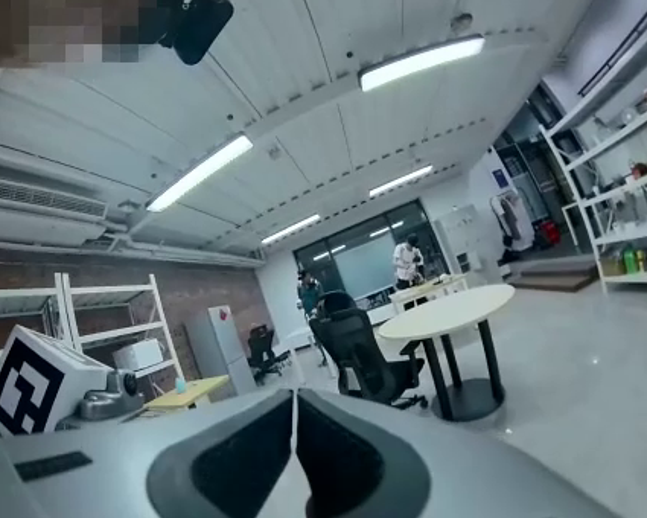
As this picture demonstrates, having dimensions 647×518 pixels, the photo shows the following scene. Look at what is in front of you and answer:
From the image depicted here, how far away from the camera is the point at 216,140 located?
1.973 m

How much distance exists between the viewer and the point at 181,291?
10.582ft

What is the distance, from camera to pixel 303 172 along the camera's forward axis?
3.239 metres

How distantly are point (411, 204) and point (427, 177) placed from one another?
67.7 centimetres

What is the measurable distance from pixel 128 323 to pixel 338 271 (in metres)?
3.997

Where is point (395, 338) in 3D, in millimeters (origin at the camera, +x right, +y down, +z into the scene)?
(448, 484, 1346)

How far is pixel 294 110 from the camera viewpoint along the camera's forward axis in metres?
1.909

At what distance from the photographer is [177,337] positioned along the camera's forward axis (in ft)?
9.113

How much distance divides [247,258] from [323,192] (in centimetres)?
208.7

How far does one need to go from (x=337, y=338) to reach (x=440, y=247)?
14.429 ft

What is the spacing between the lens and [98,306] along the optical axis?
1782mm

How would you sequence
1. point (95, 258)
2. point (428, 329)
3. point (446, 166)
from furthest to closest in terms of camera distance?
point (446, 166)
point (95, 258)
point (428, 329)

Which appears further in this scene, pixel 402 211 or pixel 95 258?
pixel 402 211

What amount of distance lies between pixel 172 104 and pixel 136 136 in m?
0.433

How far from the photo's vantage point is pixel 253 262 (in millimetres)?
4737

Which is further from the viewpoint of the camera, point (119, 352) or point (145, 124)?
point (119, 352)

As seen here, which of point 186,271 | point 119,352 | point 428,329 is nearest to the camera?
point 428,329

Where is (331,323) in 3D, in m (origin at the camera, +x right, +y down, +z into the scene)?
(0.052, 0.399, 1.380)

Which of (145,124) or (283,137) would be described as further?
(283,137)

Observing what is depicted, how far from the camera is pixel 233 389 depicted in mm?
2719

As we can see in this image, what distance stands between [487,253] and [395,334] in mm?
4370

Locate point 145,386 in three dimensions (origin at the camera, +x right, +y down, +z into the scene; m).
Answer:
(-2.074, 1.487, 1.966)

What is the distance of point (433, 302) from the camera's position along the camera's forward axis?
6.226 feet
